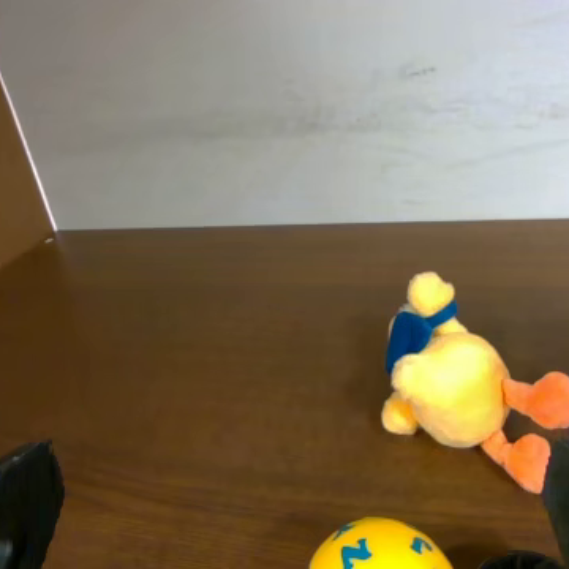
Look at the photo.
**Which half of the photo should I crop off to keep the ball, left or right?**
left

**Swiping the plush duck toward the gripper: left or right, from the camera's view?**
left

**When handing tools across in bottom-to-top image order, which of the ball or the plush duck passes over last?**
the plush duck

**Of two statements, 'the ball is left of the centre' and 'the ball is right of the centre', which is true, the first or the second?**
the second

